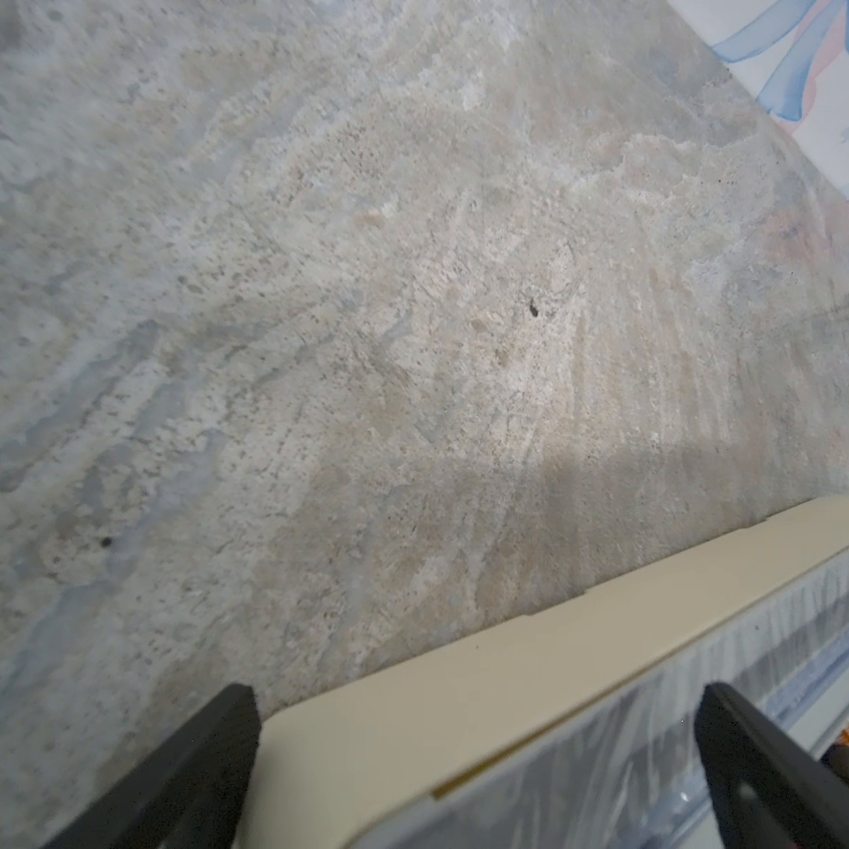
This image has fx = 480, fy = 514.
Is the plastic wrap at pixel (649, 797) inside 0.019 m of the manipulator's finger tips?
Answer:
no
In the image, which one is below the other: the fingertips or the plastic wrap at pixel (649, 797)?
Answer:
the plastic wrap at pixel (649, 797)
